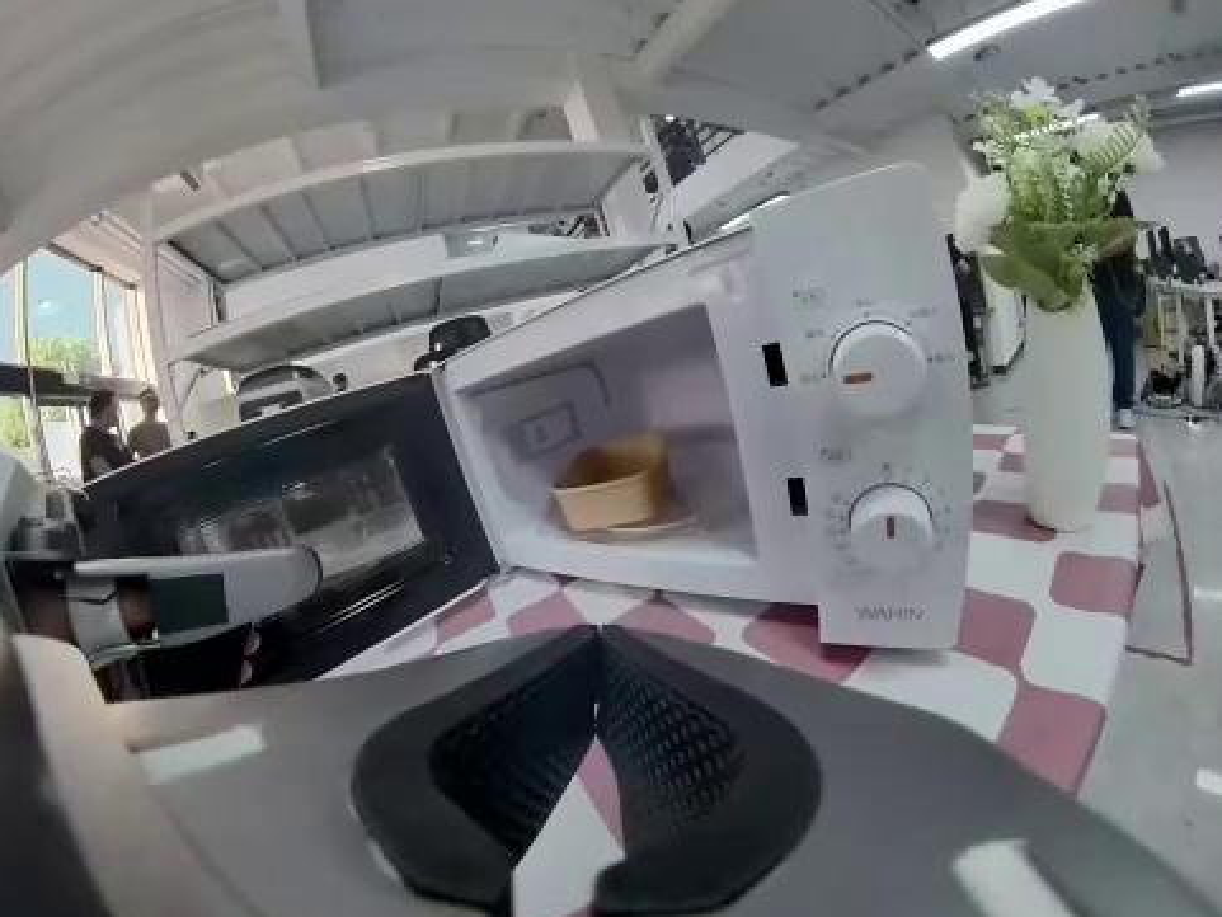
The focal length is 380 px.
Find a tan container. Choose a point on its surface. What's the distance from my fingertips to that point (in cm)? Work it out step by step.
Where the fingertips would meet: pixel (580, 626), depth: about 10.7 cm
Tan container: pixel (616, 483), depth: about 33.9 cm
Ahead = object depth - fingertip depth = 33.9 - 10.7 = 23.2 cm
Right of the fingertips: about 1.8 cm
Down from the fingertips: about -1.9 cm
Total distance = sqrt(ahead^2 + right^2 + down^2) = sqrt(23.2^2 + 1.8^2 + (-1.9)^2) = 23.3 cm
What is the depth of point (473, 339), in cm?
172.9
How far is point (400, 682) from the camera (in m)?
0.067
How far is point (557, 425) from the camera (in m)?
0.536
